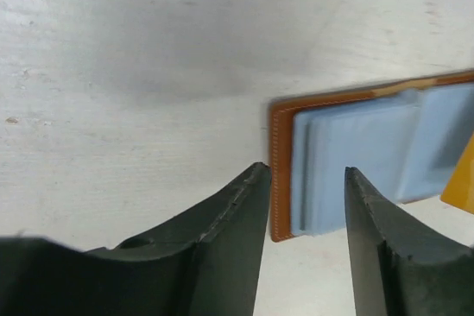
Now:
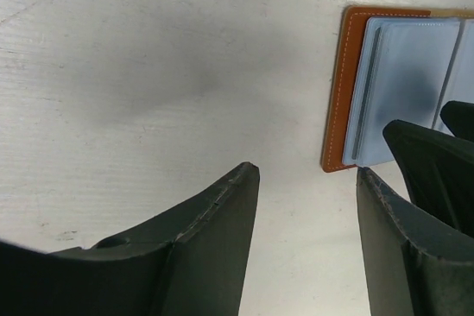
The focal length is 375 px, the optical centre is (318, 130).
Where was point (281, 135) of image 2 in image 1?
hidden
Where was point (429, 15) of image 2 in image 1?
[372, 95]
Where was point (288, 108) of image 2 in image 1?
hidden
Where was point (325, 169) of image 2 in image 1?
[273, 239]
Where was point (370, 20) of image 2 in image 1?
[298, 116]
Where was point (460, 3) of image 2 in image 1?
[415, 73]
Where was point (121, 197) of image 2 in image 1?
hidden
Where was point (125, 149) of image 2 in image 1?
hidden
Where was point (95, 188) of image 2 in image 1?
hidden
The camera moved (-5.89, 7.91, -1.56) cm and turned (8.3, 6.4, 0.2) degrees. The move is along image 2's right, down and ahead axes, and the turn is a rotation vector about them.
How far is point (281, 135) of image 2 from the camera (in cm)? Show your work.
Same point in image 1: hidden, so can't triangulate
Depth by eye: about 21.8 cm
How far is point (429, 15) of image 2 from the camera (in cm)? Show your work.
Same point in image 1: (372, 95)
Lens distortion: small
Corrected for the turn = (372, 95) rotated by (-8.3, -6.4, -0.2) degrees = (330, 149)
Parallax in y = 149 - 15 = 134 px
Pixels from centre = 149 - 130 = 19 px
Depth = (focal length * move down - pixels from centre * move ahead) / parallax = (375 * 7.91 - 19 * (-1.56)) / 134 = (2966.25 - (-29.64)) / 134 = 2995.89 / 134 = 22.4 cm
